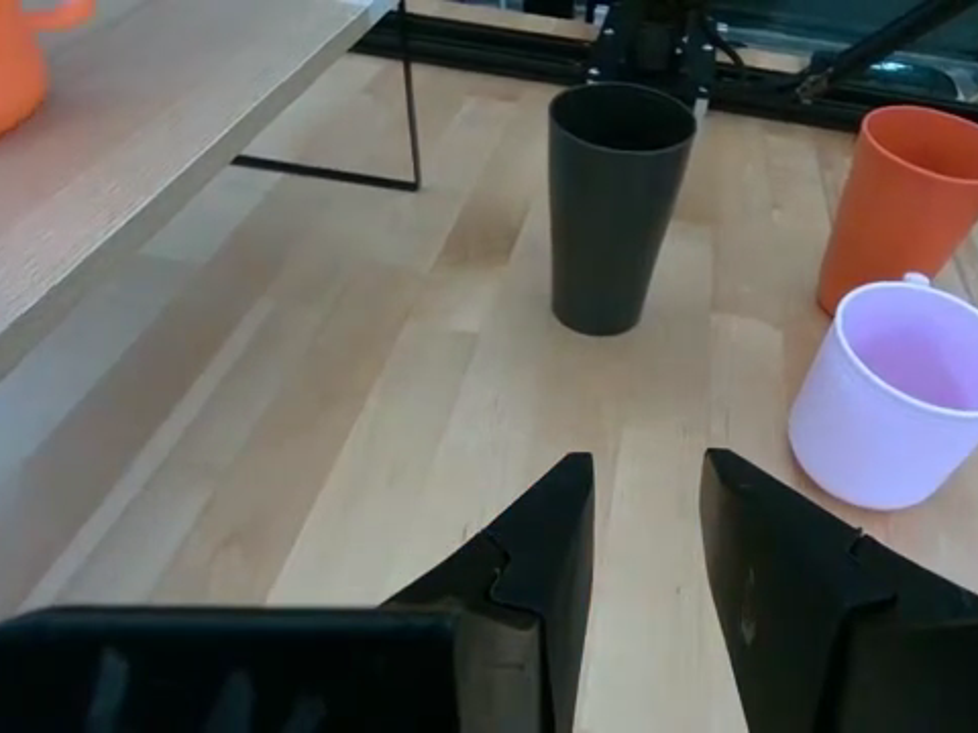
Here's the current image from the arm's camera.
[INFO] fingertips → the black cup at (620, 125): 30.8 cm
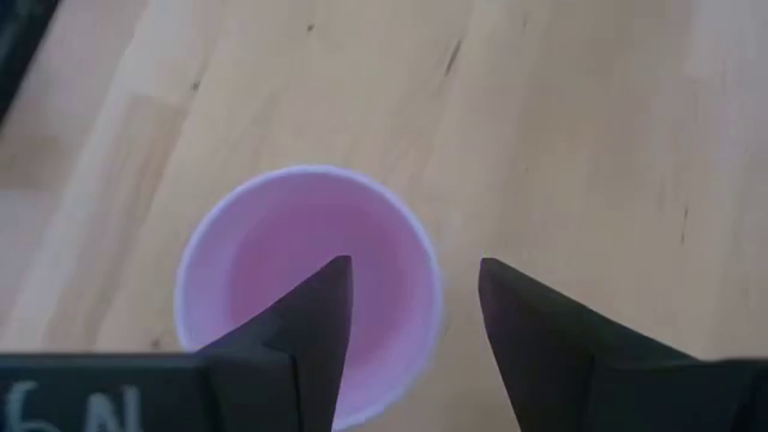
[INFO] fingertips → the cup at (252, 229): 6.9 cm
